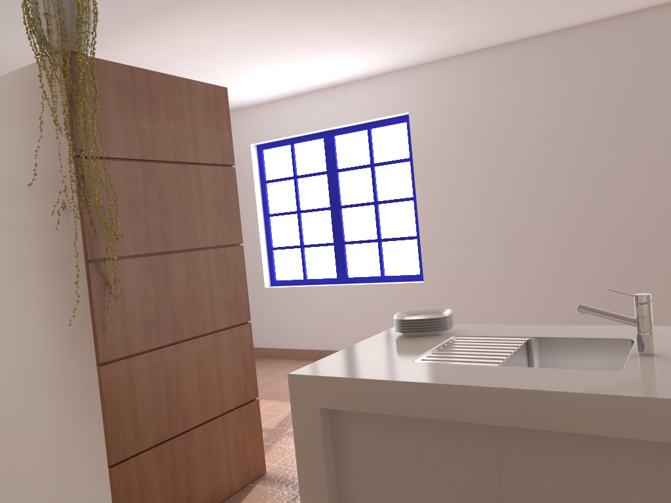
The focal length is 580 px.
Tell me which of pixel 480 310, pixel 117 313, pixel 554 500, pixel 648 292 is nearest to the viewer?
pixel 554 500

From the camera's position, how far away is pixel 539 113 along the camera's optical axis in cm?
430

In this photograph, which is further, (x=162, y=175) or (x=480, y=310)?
(x=480, y=310)

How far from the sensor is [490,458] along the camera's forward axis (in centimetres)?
154

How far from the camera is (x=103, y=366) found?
2.25 meters

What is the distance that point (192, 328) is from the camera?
265cm

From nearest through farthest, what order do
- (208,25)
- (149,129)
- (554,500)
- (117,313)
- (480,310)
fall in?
(554,500) → (117,313) → (149,129) → (208,25) → (480,310)

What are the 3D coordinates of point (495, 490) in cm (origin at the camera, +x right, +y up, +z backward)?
(42, -63, -154)

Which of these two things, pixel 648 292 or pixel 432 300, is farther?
pixel 432 300

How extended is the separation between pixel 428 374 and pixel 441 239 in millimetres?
3235

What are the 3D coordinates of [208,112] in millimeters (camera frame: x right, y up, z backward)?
(-618, 675, -2818)

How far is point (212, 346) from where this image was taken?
2752mm

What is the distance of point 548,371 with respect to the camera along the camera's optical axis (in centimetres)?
156

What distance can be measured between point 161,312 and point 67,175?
2.23 ft

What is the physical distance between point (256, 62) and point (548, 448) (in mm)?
3544

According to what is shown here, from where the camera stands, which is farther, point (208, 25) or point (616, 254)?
point (616, 254)

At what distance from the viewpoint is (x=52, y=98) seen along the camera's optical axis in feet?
7.24

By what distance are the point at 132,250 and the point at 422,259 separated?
2954mm

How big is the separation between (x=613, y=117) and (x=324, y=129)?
94.4 inches

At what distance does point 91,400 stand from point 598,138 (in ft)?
11.9

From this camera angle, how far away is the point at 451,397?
5.03 ft

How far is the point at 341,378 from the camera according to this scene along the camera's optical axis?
171 centimetres

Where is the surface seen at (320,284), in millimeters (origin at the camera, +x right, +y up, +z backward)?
(-148, -317, -5575)
